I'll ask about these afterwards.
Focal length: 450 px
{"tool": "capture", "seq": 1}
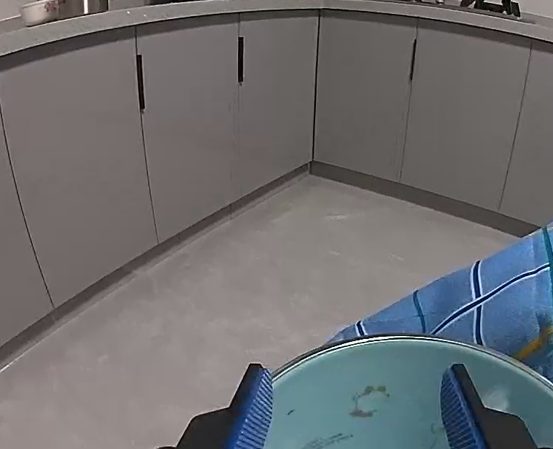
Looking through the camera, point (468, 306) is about fifteen inches away.
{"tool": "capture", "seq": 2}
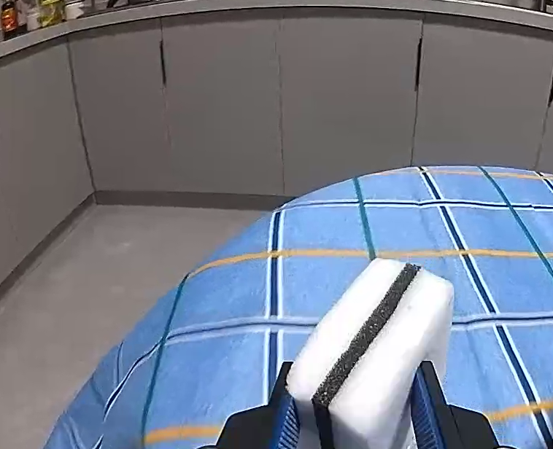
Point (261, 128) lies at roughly fifty-eight inches from the camera.
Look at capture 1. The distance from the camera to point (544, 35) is forty-five inches.
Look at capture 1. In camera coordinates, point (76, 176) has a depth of forty-one inches.
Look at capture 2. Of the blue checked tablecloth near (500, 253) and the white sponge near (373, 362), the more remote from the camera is the blue checked tablecloth.
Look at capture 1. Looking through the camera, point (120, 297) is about fifty inches away.
